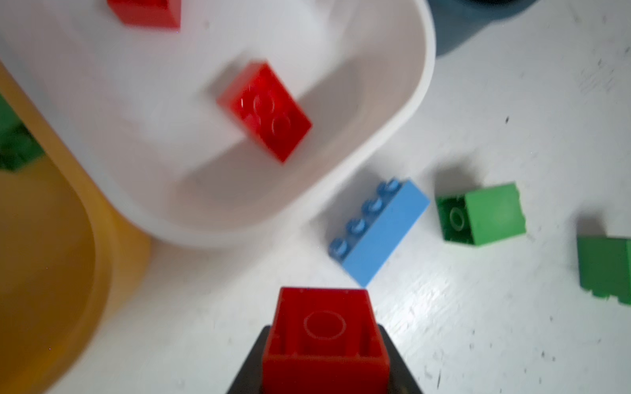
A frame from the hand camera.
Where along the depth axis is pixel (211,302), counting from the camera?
6.6 inches or so.
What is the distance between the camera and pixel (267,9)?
I'd say 7.0 inches.
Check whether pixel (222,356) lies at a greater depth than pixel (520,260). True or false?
False
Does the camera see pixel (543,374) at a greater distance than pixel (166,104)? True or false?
True
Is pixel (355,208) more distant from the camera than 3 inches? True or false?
True
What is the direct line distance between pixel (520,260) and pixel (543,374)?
It comes to 3.1 inches.
